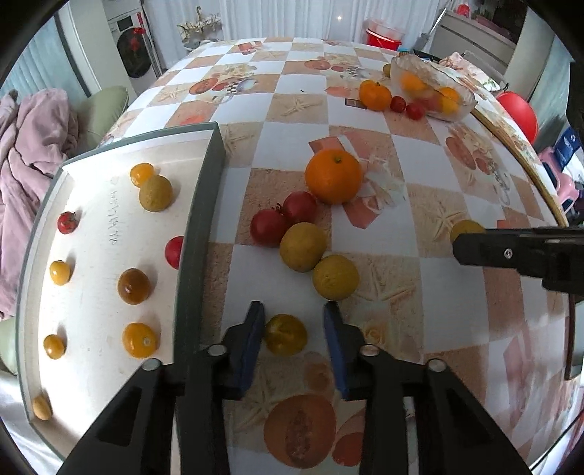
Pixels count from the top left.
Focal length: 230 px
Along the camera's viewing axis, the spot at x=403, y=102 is 19.7 cm out.
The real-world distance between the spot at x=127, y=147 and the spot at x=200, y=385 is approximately 20.1 cm.
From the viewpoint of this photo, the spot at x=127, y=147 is 14.6 cm away.
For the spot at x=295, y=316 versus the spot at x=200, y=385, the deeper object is the spot at x=295, y=316.
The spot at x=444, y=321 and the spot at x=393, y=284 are 4.7 cm apart.
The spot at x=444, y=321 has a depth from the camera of 12.2 cm.
